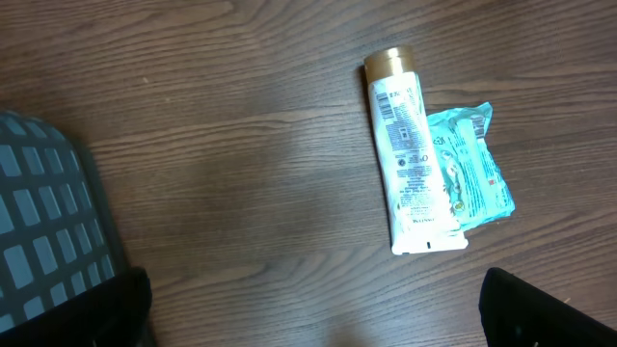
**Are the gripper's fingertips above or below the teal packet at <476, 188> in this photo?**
below

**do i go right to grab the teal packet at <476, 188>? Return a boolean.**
true

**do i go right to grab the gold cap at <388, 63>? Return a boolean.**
true

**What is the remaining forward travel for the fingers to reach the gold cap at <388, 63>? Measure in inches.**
about 9.4 inches

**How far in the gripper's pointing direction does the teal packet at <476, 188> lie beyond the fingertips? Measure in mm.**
about 210 millimeters

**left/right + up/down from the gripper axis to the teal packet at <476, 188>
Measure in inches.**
right by 6.7 inches, down by 3.2 inches

